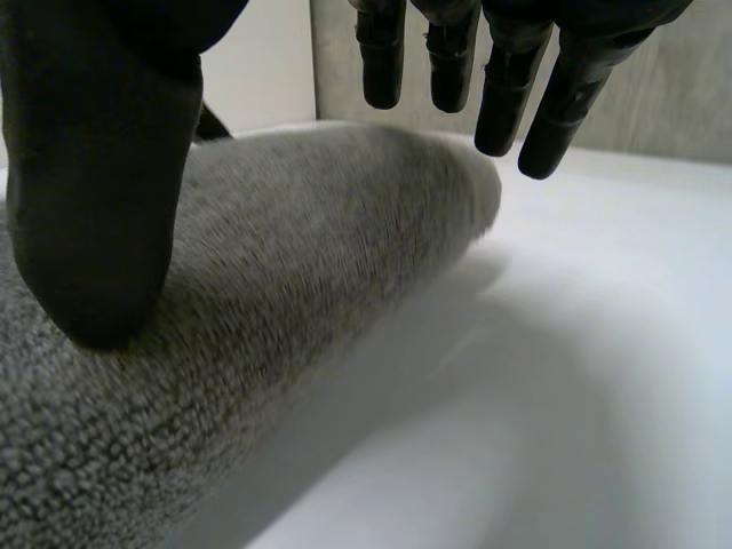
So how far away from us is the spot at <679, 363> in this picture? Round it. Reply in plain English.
Approximately 19 centimetres.
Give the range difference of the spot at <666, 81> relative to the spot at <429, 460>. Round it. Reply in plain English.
By about 35 centimetres.
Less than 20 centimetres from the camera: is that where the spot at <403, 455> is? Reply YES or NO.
YES
